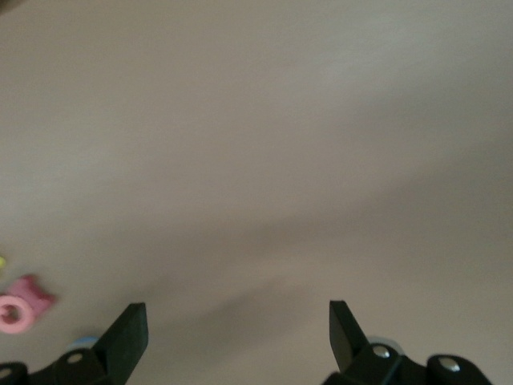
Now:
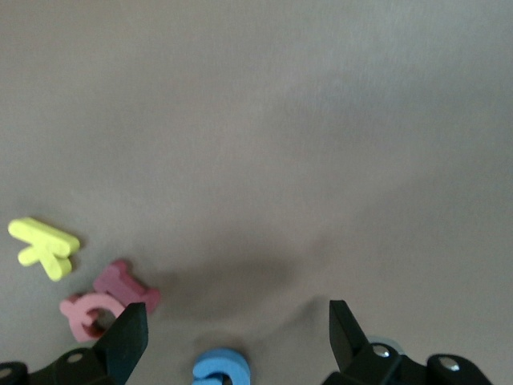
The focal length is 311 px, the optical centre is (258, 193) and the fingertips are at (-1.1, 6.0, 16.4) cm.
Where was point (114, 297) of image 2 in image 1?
[24, 299]
